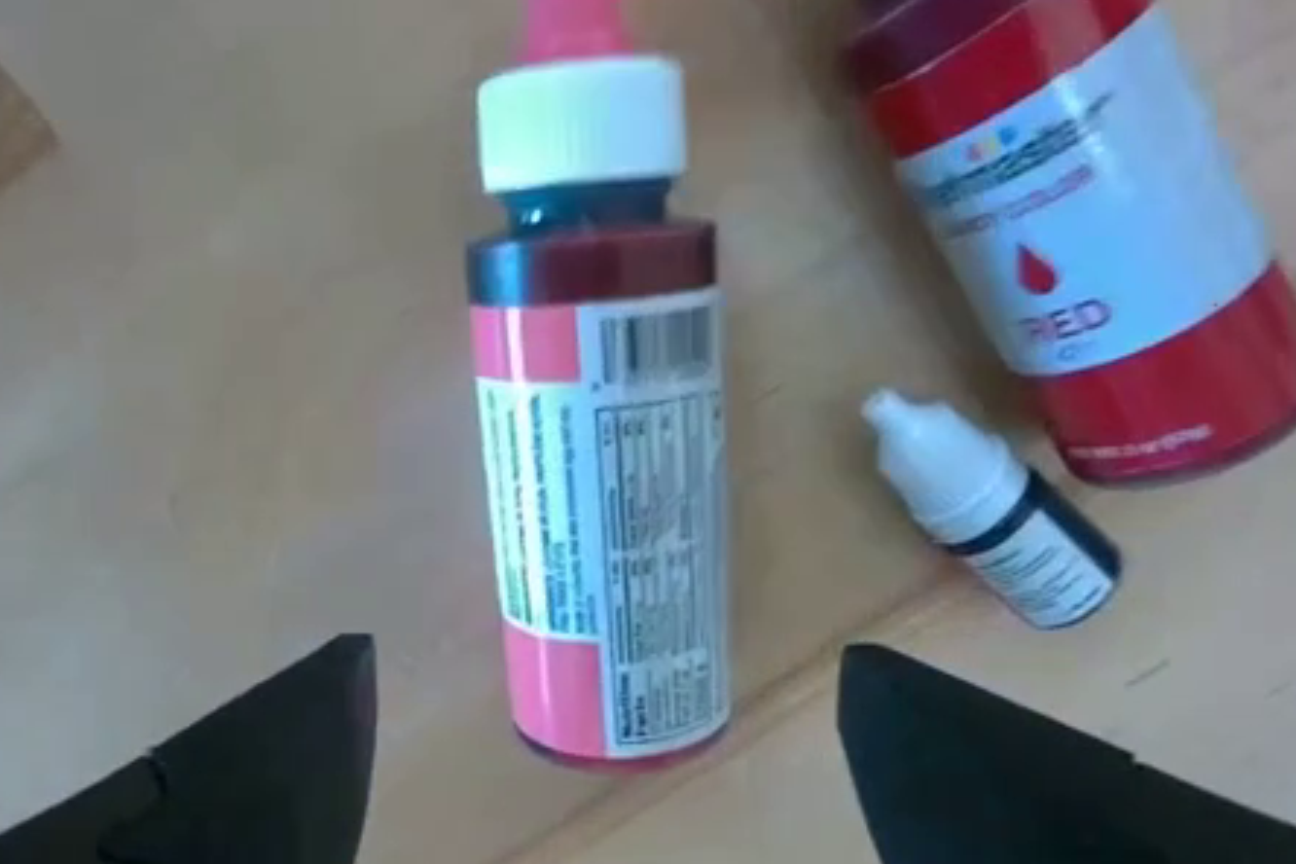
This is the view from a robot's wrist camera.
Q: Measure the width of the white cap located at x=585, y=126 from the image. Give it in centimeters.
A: 1.4cm.
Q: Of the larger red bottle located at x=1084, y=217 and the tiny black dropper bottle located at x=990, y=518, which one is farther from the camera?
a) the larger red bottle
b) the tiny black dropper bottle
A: b
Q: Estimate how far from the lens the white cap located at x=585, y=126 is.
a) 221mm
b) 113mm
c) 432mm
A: b
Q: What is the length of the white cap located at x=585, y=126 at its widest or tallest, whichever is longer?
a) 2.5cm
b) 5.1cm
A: a
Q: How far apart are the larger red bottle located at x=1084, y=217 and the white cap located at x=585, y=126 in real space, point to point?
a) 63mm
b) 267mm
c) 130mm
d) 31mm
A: a
